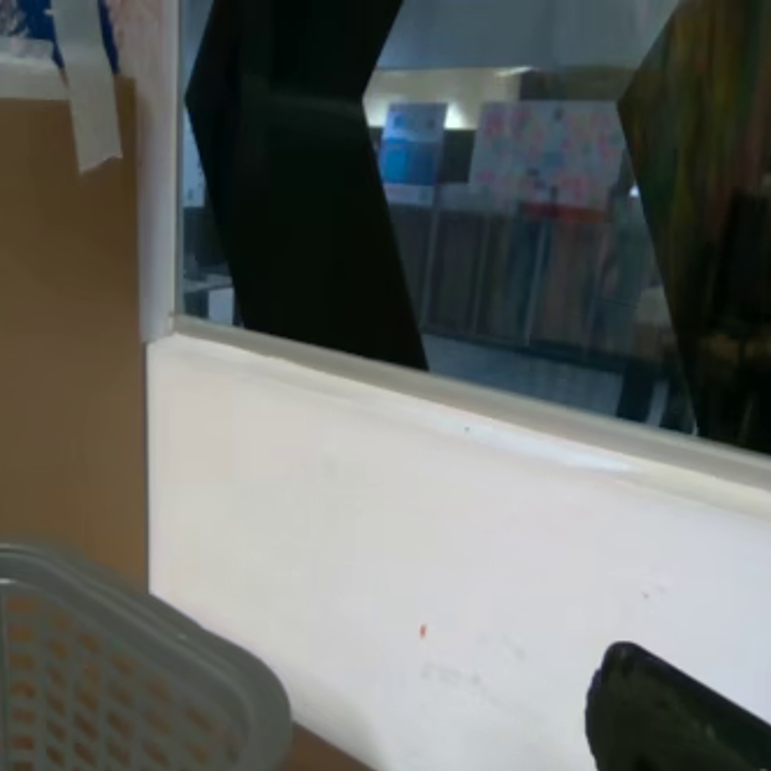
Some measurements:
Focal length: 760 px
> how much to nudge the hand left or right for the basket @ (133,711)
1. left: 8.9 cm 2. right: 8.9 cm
1.
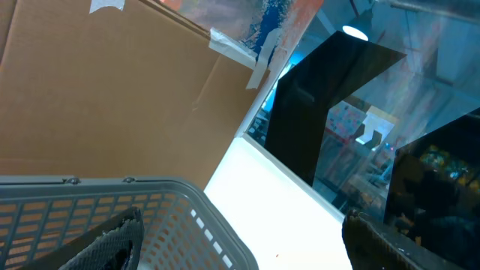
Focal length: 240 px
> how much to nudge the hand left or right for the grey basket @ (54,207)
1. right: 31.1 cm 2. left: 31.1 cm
2.
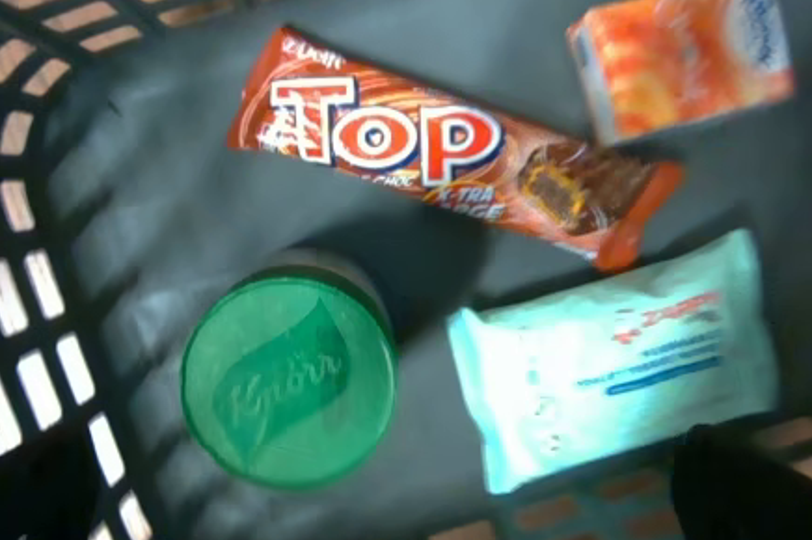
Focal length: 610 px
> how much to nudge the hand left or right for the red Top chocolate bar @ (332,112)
Left: 1.8 cm.
